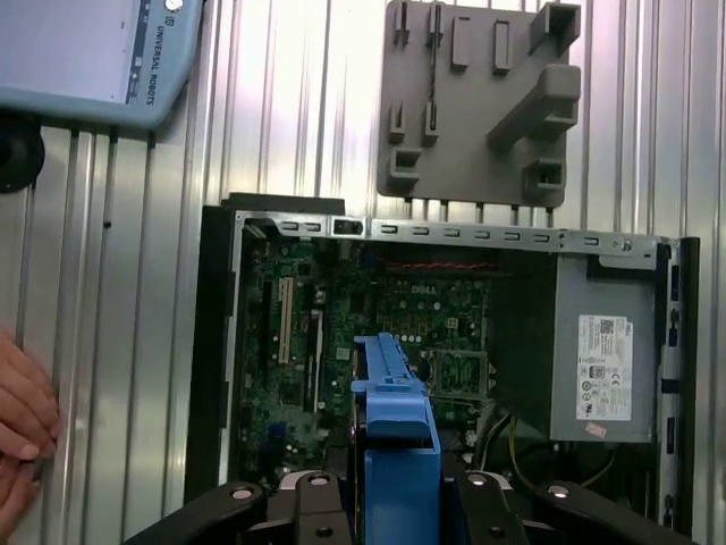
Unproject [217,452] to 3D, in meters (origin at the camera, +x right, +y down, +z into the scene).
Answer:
(-0.097, 0.117, 0.302)

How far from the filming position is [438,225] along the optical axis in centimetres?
31.5

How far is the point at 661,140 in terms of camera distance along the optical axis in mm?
511

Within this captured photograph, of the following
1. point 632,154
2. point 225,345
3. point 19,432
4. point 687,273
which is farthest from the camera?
point 632,154

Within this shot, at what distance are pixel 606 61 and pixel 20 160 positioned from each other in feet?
2.129

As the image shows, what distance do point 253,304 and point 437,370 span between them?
7.91 inches

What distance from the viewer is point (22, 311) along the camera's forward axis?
46.6 cm

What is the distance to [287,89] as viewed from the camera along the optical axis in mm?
488

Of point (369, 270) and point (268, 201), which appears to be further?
point (369, 270)

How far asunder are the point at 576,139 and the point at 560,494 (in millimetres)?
489

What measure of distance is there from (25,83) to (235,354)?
371 millimetres

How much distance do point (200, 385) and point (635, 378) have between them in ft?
1.040

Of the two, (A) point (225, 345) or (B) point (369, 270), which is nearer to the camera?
(A) point (225, 345)

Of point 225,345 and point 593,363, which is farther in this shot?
point 593,363

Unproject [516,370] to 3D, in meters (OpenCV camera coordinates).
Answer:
(0.138, 0.081, 0.399)

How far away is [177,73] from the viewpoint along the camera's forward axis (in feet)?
1.452

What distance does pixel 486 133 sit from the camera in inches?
19.33

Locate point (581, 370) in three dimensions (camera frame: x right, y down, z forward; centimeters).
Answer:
(16.5, 6.8, 33.4)

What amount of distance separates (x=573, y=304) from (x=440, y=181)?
0.687ft

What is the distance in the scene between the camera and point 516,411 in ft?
1.294

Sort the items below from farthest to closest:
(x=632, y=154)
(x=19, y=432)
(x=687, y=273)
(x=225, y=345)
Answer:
(x=632, y=154) → (x=19, y=432) → (x=687, y=273) → (x=225, y=345)

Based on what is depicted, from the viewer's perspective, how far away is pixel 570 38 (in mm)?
475

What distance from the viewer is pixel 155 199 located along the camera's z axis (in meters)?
0.476
